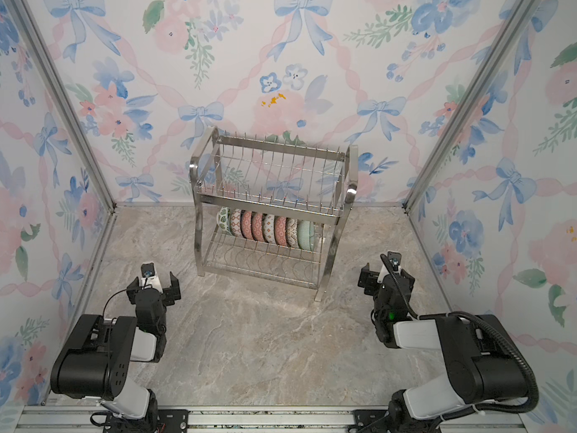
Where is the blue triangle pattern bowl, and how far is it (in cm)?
(236, 226), 102.6 cm
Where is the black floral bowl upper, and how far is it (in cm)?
(280, 226), 100.1 cm
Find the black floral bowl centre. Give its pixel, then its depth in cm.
(246, 219), 102.1 cm
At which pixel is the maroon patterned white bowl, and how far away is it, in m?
(292, 223), 1.007 m
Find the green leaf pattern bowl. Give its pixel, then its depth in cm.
(223, 218), 102.6 cm
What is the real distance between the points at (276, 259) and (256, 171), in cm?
32.9
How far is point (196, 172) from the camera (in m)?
0.771
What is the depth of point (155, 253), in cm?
108.6
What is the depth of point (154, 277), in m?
0.801
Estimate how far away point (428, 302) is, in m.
0.969
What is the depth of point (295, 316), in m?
0.942
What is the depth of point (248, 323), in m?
0.925
